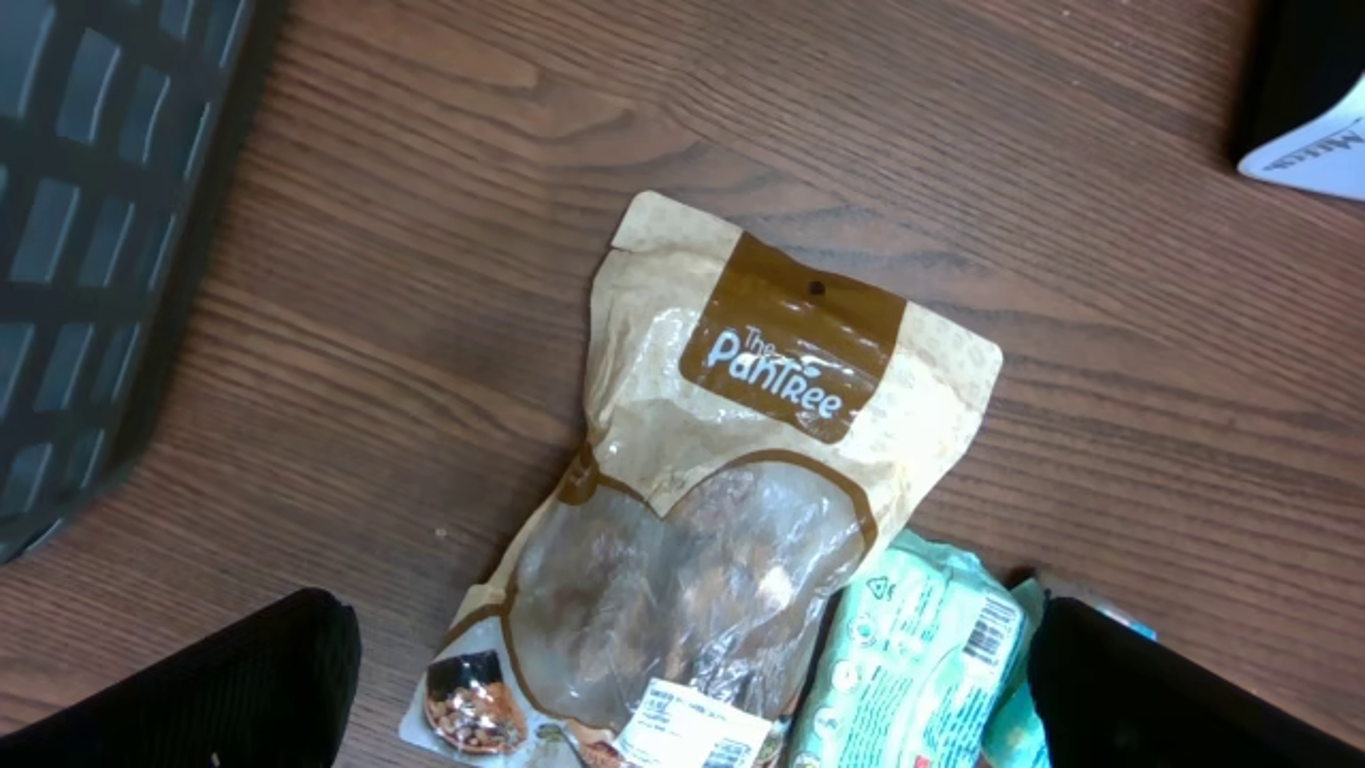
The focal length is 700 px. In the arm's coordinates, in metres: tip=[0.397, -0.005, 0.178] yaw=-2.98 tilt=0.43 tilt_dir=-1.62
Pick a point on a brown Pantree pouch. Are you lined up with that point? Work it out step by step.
Brown Pantree pouch: at (726, 536)
Spot straight below the gripper: (641, 466)
Gap right in the image: about 0.030 m
Gap up in the image: about -0.025 m
Image right, in the arm's axes = (cos(yaw), sin(yaw)) = (cos(-2.98), sin(-2.98)) = (-0.987, -0.161)
Image up, in the arm's axes = (-sin(yaw), cos(yaw)) = (0.161, -0.987)
Move = gap right * image right + gap up * image up = 0.030 * (-0.987, -0.161) + (-0.025) * (0.161, -0.987) = (-0.034, 0.020) m
Target = tip + move = (0.397, -0.005) + (-0.034, 0.020) = (0.363, 0.015) m
Length of the move = sqrt((-0.034)^2 + 0.020^2) = 0.039 m
Lined up (within 0.02 m)? 0.039 >= 0.02, so no
